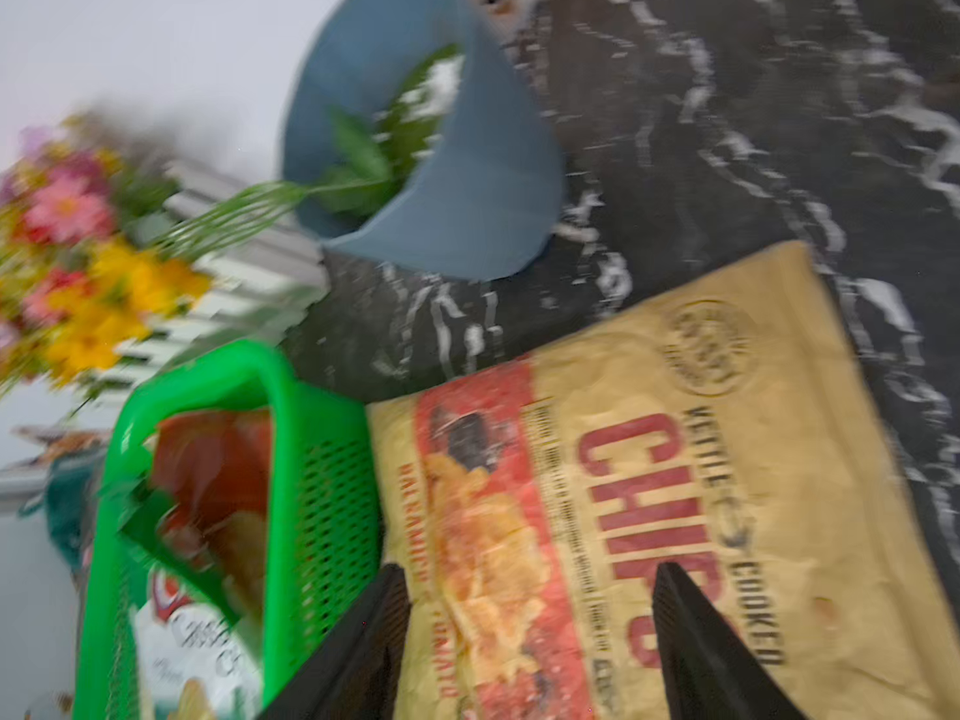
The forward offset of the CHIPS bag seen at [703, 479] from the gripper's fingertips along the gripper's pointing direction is 101 millimetres.
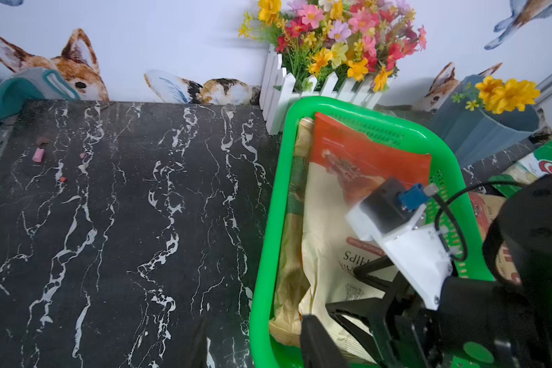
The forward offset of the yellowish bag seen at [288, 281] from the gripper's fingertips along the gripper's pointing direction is 129 millimetres.
